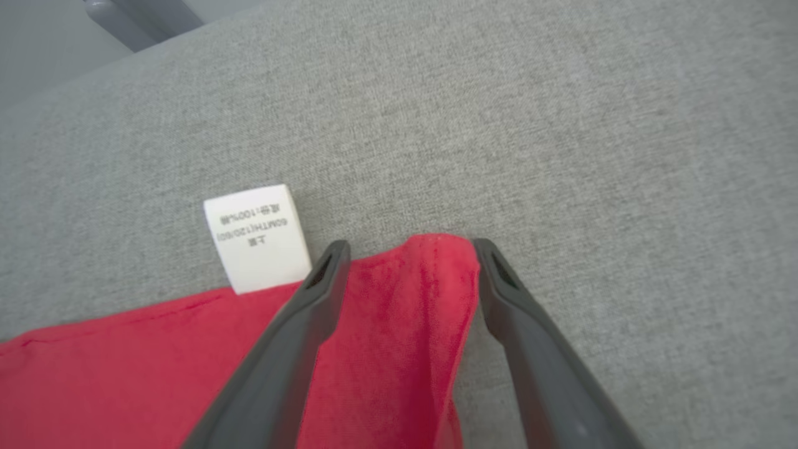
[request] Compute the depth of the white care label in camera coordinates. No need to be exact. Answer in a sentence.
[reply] The white care label sits 9 cm from the camera.
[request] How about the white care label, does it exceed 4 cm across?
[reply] no
